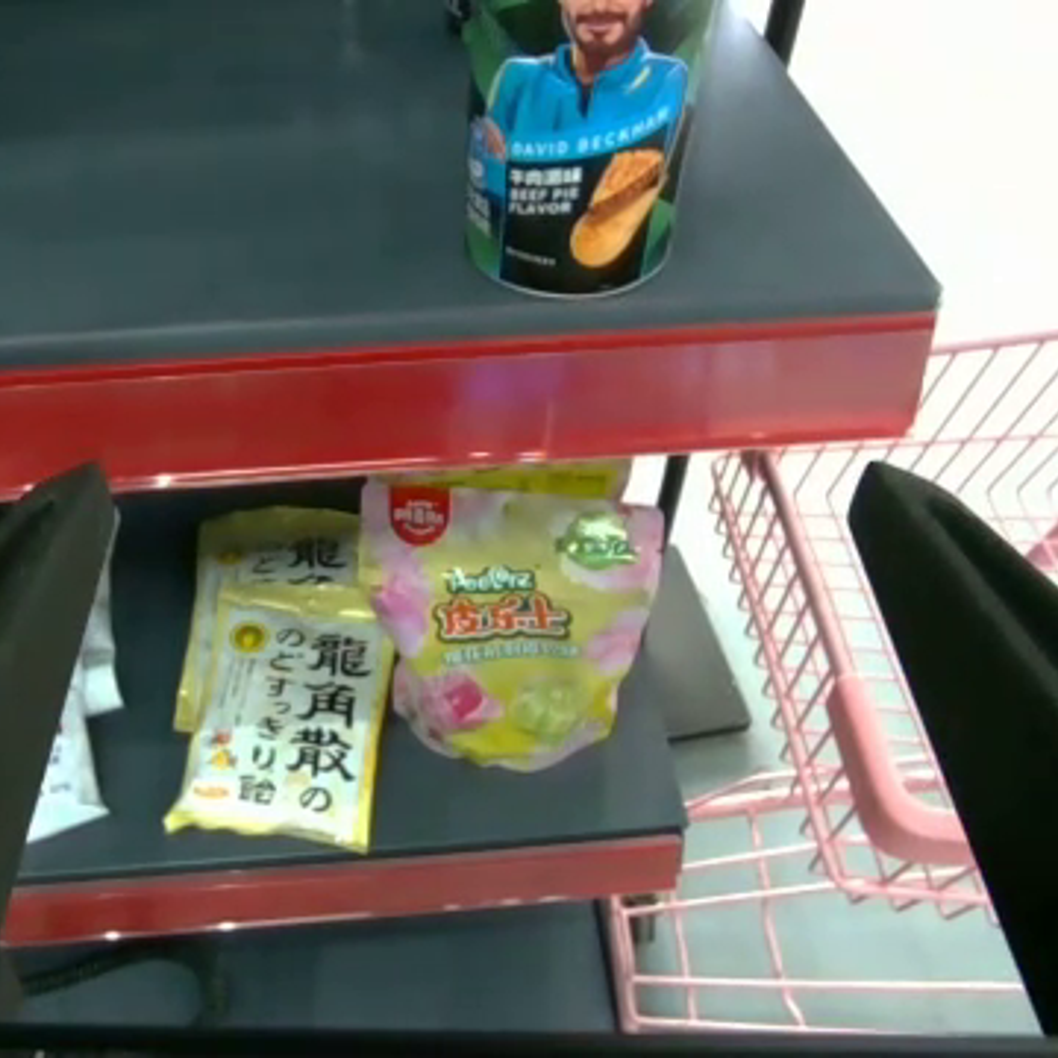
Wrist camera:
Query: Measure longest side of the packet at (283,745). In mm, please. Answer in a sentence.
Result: The overall length of the packet at (283,745) works out to 182 mm.
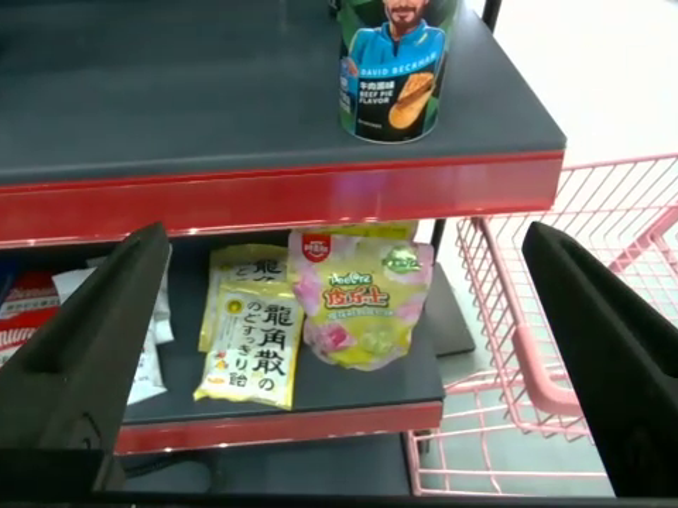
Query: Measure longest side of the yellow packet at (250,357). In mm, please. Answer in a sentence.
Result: The overall length of the yellow packet at (250,357) works out to 180 mm.
